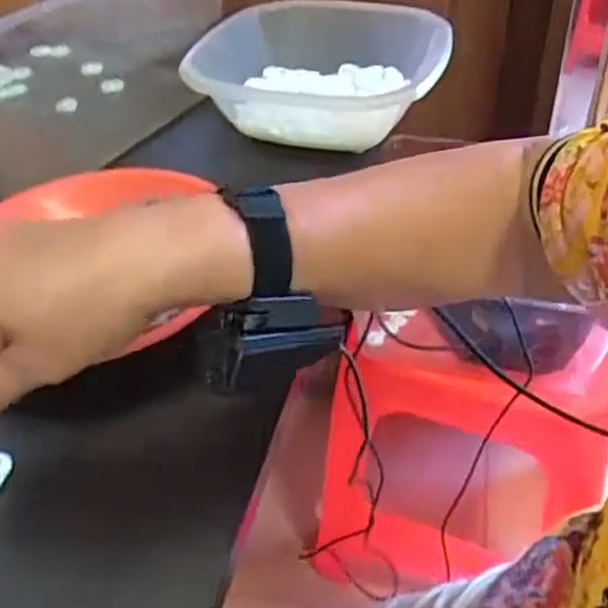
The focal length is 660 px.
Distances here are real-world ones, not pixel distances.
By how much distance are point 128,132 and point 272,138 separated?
0.609 feet

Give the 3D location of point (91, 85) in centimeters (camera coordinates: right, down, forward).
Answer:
(-20.9, -21.6, 65.8)

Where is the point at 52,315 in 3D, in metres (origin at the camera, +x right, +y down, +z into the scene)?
(-0.103, 0.004, 0.281)

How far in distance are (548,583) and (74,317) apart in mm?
265

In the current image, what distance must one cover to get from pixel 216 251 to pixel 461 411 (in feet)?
1.760

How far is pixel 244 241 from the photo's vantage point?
304 millimetres

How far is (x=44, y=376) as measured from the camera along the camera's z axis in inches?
11.46

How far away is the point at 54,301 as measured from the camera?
0.919 feet

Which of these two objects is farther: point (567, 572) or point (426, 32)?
point (426, 32)

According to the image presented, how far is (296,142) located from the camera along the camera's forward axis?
0.556m

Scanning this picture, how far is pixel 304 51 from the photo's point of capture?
663 mm

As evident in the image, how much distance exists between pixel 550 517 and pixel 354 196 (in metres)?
0.593

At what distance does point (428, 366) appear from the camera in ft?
2.444

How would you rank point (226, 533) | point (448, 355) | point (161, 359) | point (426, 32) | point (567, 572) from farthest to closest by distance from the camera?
point (448, 355) > point (426, 32) > point (226, 533) > point (161, 359) > point (567, 572)

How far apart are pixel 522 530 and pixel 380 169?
89.0 centimetres

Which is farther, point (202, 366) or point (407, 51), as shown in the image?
point (407, 51)

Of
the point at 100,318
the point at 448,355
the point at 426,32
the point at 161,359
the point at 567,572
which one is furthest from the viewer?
the point at 448,355

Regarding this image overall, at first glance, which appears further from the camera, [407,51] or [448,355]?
[448,355]

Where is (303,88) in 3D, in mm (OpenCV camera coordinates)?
(-1, -212, 641)

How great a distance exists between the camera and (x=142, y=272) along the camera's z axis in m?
0.292

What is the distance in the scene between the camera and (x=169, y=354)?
389 millimetres

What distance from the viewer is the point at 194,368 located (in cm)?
39.3
